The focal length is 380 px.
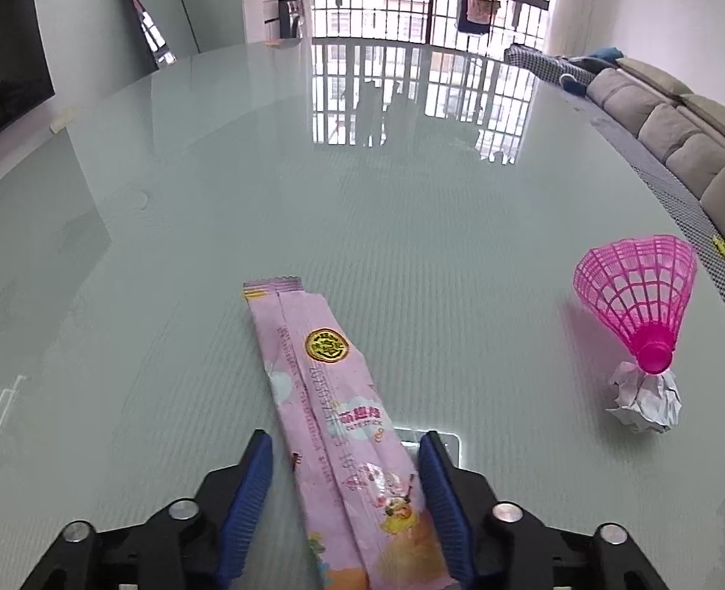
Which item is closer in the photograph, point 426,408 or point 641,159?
point 426,408

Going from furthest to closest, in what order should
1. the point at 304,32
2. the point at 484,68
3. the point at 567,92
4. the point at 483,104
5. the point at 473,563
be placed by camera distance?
1. the point at 304,32
2. the point at 567,92
3. the point at 484,68
4. the point at 483,104
5. the point at 473,563

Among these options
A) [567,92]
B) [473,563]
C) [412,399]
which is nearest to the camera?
[473,563]

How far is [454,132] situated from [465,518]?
1.167 ft

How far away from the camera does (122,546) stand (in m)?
0.056

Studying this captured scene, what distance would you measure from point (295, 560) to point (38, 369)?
0.537 ft

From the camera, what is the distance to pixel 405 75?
20.23 inches

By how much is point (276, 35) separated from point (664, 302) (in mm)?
3116

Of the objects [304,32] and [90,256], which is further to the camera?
[304,32]

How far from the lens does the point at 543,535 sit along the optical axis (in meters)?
0.062

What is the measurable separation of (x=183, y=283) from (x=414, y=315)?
121mm

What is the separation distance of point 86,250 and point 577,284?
304 mm

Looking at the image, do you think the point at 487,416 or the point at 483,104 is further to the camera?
the point at 483,104

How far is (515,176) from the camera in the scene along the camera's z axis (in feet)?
0.948

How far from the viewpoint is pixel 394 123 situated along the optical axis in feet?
1.143

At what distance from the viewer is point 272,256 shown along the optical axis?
201 millimetres

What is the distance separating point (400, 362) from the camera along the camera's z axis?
0.158 m

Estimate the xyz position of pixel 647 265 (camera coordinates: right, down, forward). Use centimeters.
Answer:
(13.5, -1.9, 14.1)

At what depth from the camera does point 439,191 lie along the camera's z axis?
257mm

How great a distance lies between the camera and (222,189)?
9.89 inches

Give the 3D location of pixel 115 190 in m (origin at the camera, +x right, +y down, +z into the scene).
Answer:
(-0.206, -0.096, 0.261)

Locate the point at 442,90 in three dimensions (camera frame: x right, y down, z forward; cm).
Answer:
(11.3, -29.0, 46.4)

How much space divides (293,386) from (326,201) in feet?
0.473
